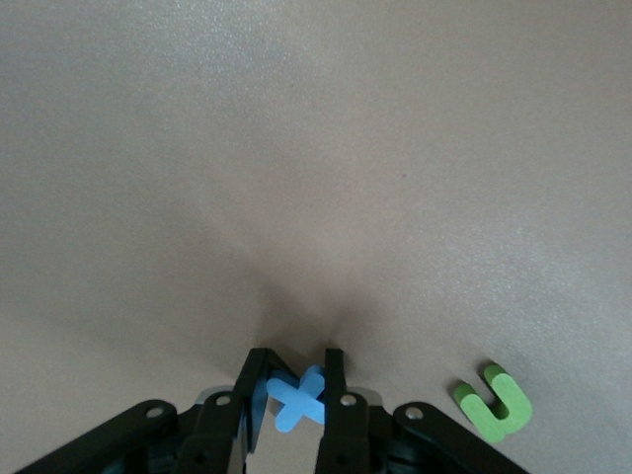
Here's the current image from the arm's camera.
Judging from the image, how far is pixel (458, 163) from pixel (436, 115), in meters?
I get 0.019 meters.
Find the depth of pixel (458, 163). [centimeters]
It's about 14.1 centimeters away.
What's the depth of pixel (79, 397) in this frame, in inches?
Estimated at 6.4 inches.
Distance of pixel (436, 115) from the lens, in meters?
Approximately 0.139 meters.
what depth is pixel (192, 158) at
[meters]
0.146 meters, roughly.
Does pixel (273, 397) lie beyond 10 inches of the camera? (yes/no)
no
